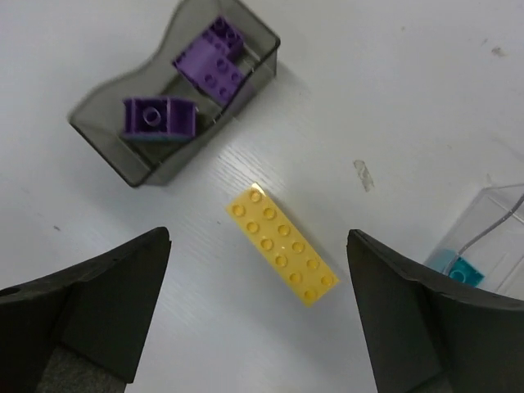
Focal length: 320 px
### Turned a quarter turn clockwise, would the yellow brick near 259,217 sit above the purple brick near 153,118 in the picture?
no

### With image x growing to the right, if the target is the yellow brick near 259,217 and the gripper is at the purple brick near 153,118, is the error (target x minus gripper x) negative or positive?
positive

### A curtain is lowered over the photo from its top edge. Which of the yellow brick near 259,217 or the purple brick near 153,118 gets covered first?
the purple brick

